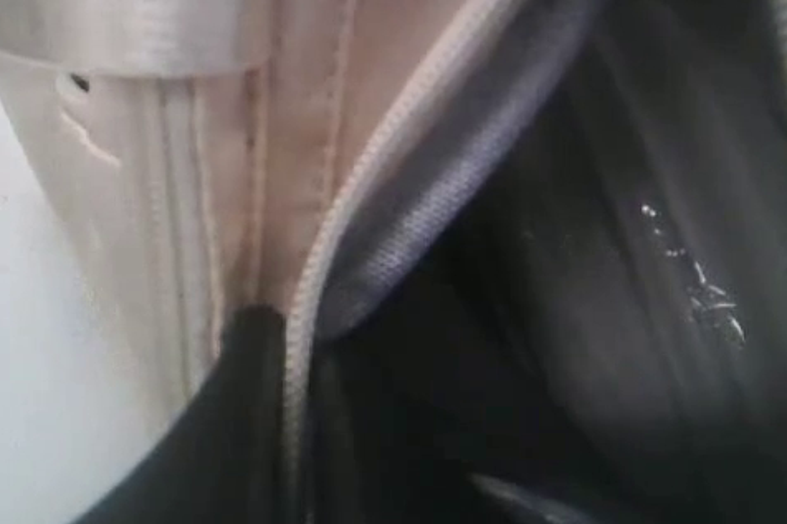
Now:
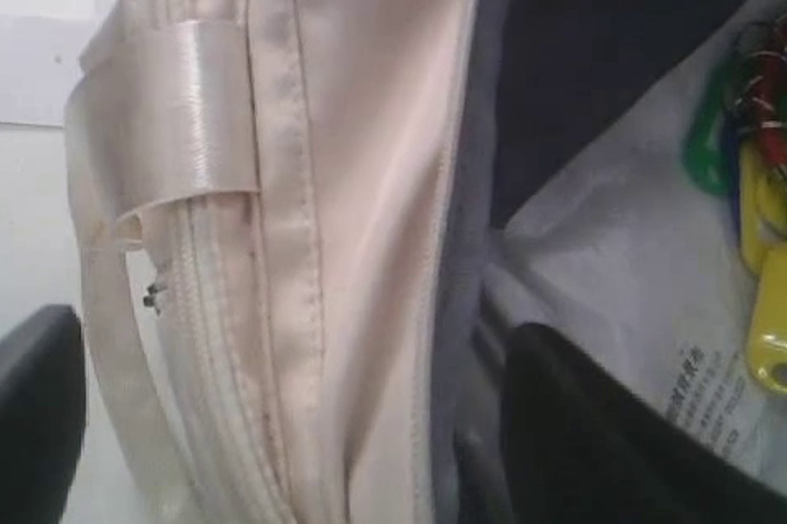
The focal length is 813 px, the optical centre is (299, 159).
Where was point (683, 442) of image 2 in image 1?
on the gripper
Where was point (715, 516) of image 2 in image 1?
on the gripper
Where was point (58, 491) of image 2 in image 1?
on the gripper
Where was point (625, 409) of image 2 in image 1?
on the gripper
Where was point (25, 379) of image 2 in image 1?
on the gripper
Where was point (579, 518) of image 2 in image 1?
on the gripper
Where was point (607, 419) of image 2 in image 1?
on the gripper
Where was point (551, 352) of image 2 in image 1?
on the gripper
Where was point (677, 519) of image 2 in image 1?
on the gripper
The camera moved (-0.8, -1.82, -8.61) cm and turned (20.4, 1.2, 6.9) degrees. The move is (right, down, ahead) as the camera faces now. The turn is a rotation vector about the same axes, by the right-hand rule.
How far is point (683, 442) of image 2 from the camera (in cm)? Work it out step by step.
In image 1: it moves with the camera, so can't triangulate
Estimated depth ~ 8.6 cm
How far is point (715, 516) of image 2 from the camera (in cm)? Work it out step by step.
In image 1: it moves with the camera, so can't triangulate
Estimated depth ~ 7.3 cm
